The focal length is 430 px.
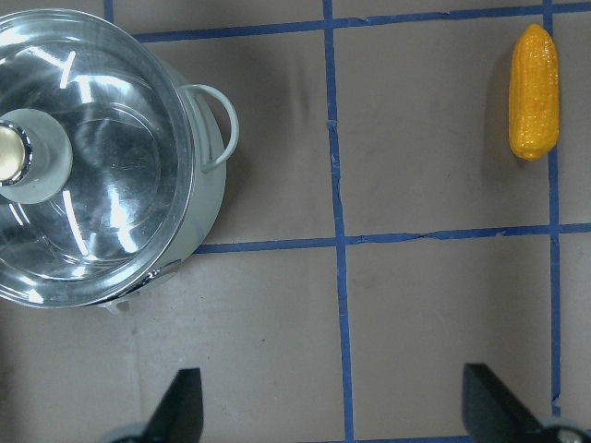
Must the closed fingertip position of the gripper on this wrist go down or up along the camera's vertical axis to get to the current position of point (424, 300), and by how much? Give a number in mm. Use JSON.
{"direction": "down", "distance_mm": 33}

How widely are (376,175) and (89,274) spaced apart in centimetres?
30.6

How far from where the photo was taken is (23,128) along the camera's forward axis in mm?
330

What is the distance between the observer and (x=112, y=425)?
0.50 m

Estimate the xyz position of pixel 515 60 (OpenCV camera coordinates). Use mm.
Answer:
(225, -166, 447)

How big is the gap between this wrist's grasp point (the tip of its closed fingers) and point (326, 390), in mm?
363

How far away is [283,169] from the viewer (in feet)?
1.57

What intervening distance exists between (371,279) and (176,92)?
0.28 m

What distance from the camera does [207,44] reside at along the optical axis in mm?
470

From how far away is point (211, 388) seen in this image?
0.50 meters

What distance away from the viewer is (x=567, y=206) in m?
0.47

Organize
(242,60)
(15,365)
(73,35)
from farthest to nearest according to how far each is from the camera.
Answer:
(15,365)
(242,60)
(73,35)

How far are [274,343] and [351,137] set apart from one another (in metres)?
0.25

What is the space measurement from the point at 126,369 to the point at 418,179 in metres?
0.40

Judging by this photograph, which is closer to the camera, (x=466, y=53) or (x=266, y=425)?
(x=466, y=53)

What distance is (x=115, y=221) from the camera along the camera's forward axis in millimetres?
436

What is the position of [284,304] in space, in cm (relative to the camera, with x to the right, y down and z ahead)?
(-1.9, 9.8, 48.8)

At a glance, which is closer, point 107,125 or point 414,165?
point 107,125

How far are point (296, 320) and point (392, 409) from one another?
152 mm

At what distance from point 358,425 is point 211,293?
23.0 cm

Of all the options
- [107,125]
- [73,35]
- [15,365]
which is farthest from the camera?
[15,365]

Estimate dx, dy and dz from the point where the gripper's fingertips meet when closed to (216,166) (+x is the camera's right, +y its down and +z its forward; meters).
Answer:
(-0.083, -0.104, 0.204)

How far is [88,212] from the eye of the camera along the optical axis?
428 mm

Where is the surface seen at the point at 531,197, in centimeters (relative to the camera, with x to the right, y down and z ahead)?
(25.6, -2.3, 47.3)

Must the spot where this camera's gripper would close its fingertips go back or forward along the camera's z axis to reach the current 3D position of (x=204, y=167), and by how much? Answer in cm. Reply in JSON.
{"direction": "forward", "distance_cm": 20.0}

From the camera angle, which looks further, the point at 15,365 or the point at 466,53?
the point at 15,365

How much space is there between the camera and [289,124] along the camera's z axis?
47.4cm
